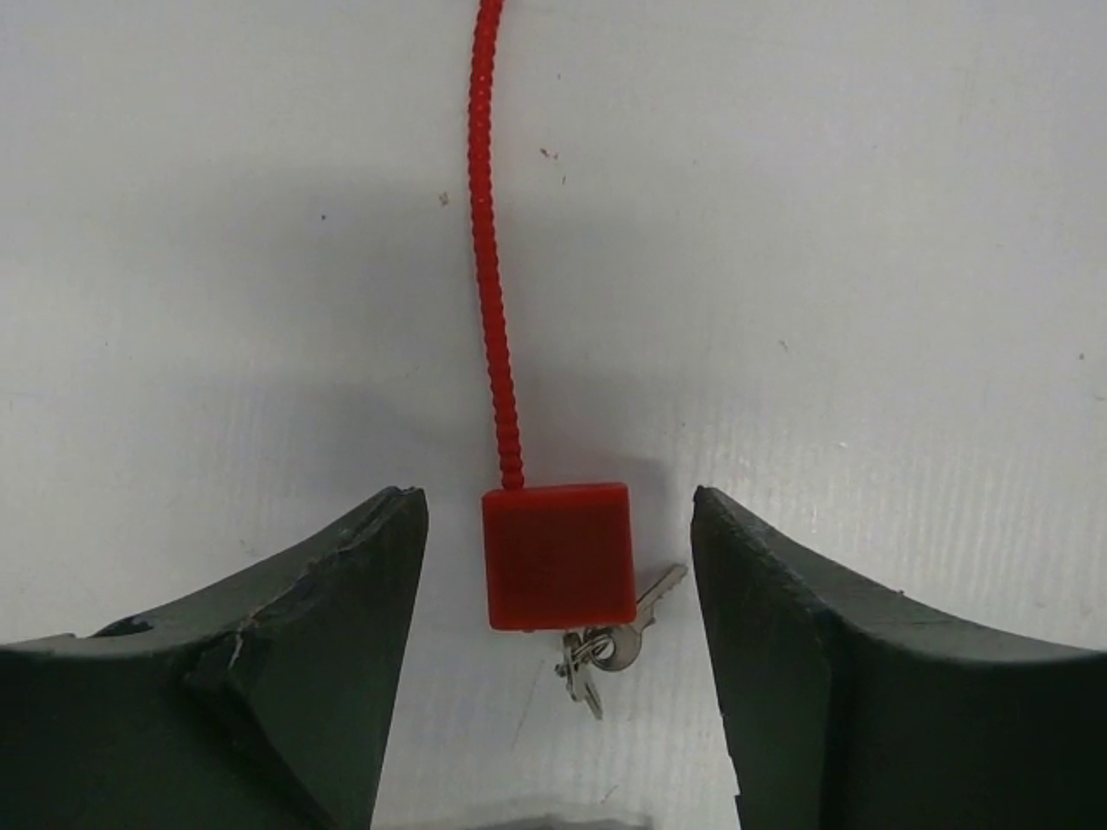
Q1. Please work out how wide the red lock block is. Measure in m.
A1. 0.032 metres

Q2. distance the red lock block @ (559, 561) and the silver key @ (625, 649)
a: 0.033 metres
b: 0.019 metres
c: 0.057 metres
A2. a

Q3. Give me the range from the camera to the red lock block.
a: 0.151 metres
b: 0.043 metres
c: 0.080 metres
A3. a

